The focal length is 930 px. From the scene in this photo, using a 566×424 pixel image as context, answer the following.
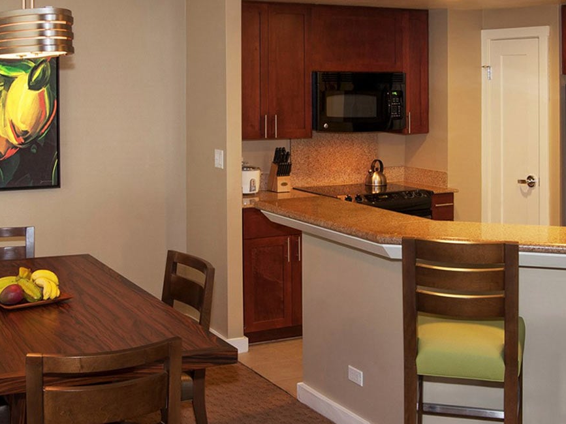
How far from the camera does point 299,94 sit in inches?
236

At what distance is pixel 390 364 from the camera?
12.6ft

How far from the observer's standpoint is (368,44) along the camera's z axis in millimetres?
6236

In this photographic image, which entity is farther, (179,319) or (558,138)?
(558,138)

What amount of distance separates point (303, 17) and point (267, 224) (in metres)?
1.38

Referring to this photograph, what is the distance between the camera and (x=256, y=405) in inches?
182

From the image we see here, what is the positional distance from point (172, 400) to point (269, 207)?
1820 millimetres

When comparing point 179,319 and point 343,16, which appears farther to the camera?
point 343,16

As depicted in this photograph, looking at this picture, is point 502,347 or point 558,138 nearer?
point 502,347

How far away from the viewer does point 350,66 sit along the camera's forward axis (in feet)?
20.3

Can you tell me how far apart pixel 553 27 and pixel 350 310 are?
9.77 feet

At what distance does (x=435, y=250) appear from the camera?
3.11 meters

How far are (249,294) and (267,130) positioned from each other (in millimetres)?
1062

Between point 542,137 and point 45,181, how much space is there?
326cm

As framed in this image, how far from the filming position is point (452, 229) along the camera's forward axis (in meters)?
3.68

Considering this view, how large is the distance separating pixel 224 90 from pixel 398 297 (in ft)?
6.87

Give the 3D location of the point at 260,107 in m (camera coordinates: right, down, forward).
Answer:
(-0.14, -0.66, 5.86)

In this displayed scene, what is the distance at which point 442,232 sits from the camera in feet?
11.8

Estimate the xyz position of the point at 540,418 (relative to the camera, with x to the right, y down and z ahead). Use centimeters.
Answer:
(98, 78, 354)

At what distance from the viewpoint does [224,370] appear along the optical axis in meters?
5.19

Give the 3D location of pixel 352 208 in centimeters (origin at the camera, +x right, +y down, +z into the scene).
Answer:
(32, -2, 425)
